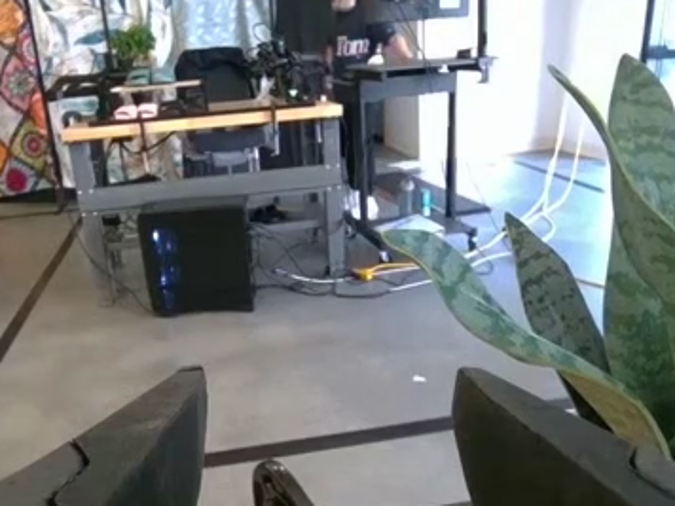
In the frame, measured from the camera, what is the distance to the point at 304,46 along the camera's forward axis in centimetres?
290.4

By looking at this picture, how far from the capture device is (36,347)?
263.0cm

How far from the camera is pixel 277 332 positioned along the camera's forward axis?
266.3cm

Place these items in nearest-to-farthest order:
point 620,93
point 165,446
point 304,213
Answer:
point 165,446 → point 620,93 → point 304,213

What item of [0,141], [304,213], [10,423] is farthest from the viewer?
[0,141]

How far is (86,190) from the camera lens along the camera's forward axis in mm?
2763

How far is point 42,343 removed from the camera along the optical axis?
2668mm

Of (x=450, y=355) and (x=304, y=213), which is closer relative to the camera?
(x=450, y=355)

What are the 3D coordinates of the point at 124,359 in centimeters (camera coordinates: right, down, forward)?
(-90.5, 44.9, 249.9)

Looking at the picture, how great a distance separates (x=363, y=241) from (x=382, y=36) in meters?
1.08

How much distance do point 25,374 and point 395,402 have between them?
1.52m

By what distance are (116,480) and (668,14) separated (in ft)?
17.17

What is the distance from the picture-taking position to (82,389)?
2.27m

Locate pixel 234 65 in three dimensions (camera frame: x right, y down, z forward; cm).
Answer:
(-45.9, -81.7, 270.2)

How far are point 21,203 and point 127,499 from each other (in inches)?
220.71

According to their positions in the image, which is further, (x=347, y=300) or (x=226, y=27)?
(x=226, y=27)

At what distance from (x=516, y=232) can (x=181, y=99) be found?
2.76 m

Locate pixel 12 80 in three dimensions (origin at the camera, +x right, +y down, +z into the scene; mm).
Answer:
(-2566, -1362, 4678)

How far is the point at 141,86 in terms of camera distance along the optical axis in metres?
2.75

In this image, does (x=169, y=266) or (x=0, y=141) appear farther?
(x=0, y=141)

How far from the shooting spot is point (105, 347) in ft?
8.54

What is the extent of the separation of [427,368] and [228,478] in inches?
35.35

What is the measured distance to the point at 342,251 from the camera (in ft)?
10.49
